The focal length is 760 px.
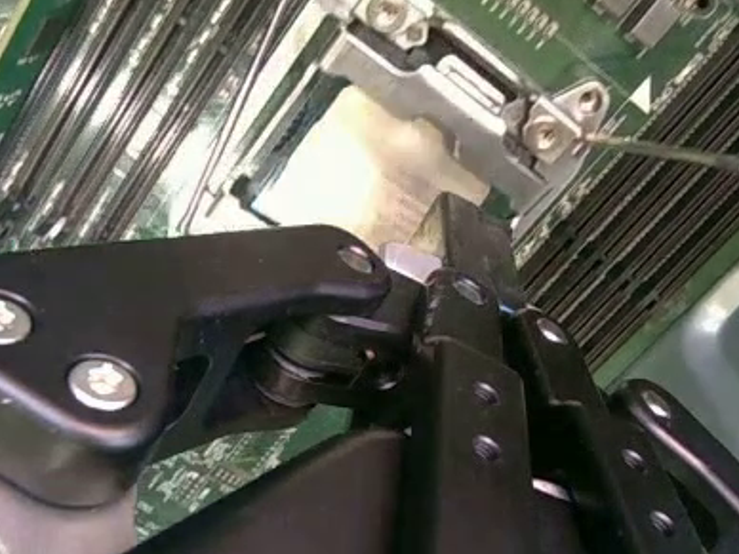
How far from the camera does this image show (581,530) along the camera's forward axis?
0.087 metres

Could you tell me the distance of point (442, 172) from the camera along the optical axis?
0.178 meters

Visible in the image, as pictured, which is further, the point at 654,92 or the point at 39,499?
the point at 654,92

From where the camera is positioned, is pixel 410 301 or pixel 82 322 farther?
pixel 410 301

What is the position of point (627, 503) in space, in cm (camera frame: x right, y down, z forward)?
(2.9, 2.6, 8.3)

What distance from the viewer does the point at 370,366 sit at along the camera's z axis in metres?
0.115

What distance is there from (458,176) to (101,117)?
0.277ft

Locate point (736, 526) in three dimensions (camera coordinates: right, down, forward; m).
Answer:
(0.050, 0.034, 0.100)

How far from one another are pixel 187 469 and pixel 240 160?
0.333 ft

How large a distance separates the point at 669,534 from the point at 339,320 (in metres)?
0.050

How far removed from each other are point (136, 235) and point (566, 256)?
111 mm

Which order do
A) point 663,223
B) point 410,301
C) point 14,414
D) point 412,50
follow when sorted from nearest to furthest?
point 14,414 < point 410,301 < point 412,50 < point 663,223

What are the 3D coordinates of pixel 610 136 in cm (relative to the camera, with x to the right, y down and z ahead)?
(6.0, -3.5, 18.3)

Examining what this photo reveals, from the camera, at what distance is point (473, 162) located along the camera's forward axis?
0.576ft

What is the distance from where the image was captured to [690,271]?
199 mm

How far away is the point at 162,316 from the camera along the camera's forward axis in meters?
0.082

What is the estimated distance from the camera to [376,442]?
0.086 m

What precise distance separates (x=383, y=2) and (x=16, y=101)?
0.272ft

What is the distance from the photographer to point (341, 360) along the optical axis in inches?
4.39

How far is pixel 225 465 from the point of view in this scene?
0.756 feet

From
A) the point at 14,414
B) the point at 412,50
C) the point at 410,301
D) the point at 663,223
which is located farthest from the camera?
the point at 663,223
